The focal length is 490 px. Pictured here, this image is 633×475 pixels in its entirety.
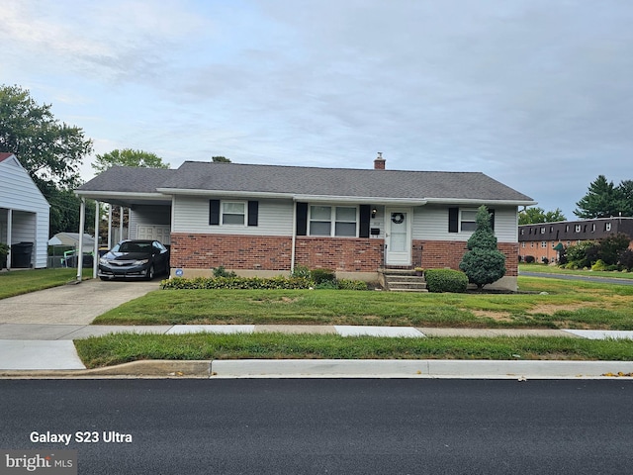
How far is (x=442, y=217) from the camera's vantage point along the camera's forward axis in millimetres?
17312

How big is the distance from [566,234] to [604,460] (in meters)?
64.0

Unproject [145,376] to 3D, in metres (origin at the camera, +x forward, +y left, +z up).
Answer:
(6.38, 2.23, -1.81)

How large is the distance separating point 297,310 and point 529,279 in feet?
53.8

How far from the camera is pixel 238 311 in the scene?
1002cm

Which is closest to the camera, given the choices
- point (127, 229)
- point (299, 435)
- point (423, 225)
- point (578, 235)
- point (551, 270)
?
point (299, 435)

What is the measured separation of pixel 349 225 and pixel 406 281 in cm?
289

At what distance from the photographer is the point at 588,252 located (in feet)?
143

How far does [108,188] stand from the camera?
17219mm

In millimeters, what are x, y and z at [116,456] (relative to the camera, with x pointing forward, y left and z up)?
(3973, 1627, -1780)

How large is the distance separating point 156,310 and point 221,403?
5.32 metres

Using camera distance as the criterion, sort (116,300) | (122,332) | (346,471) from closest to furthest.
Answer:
(346,471)
(122,332)
(116,300)

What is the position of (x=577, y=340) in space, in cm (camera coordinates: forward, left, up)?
(817, -436, -173)

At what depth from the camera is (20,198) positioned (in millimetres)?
22016

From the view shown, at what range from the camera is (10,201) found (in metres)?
21.2

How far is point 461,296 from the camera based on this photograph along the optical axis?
1295cm

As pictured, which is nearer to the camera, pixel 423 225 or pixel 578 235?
pixel 423 225

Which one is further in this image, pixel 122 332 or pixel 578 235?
pixel 578 235

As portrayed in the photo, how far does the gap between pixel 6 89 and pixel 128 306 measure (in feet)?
135

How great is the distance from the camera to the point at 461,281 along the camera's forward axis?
14.9 meters

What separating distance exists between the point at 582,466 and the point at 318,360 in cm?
357

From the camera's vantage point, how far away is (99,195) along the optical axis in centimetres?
1694

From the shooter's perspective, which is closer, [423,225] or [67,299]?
[67,299]
